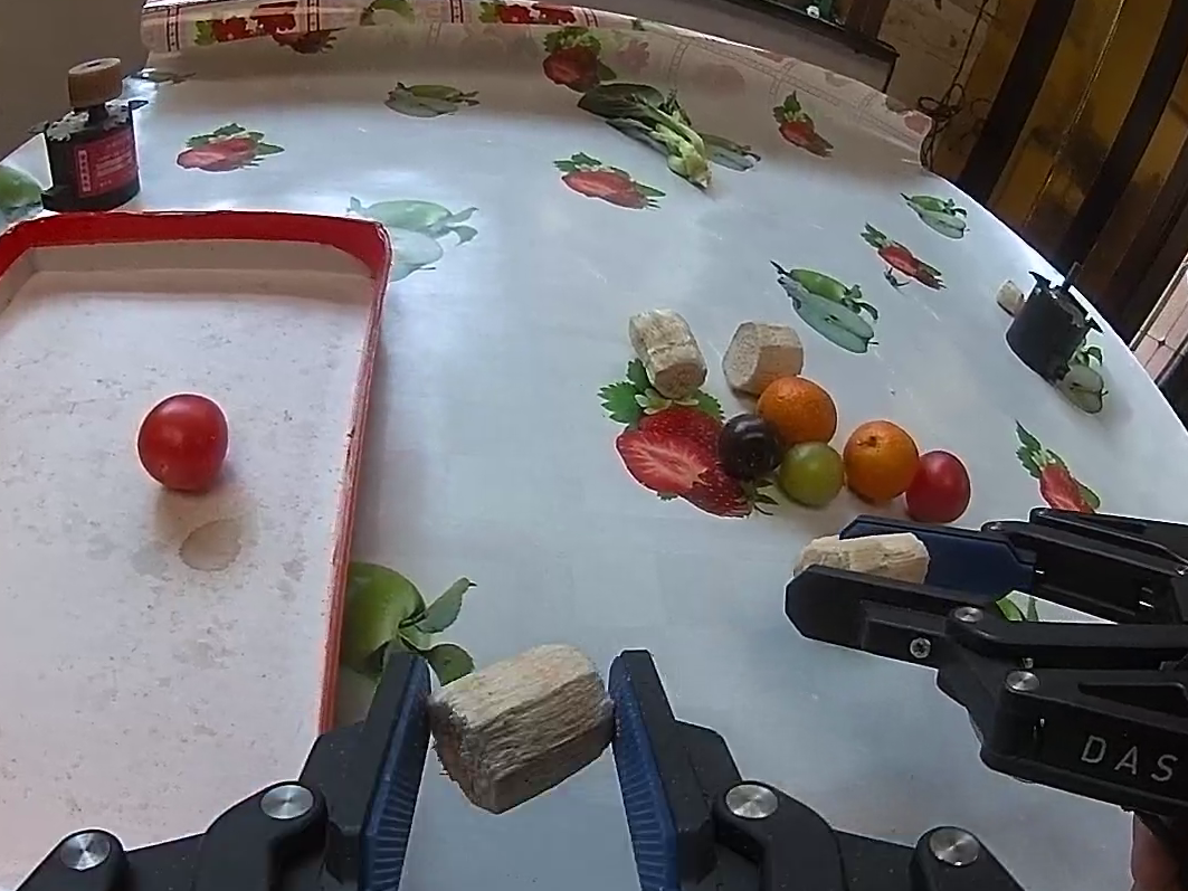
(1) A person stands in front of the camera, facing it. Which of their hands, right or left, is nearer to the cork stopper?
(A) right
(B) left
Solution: A
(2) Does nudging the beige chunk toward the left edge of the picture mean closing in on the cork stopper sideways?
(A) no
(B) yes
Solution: B
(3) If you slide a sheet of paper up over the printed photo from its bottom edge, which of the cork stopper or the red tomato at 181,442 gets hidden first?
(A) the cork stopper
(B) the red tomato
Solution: B
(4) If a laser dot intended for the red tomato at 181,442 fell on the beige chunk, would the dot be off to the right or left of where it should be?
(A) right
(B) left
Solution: A
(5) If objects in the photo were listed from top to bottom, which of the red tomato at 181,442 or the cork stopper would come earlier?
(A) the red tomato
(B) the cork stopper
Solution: B
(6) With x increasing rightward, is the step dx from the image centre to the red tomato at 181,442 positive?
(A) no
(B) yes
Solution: A
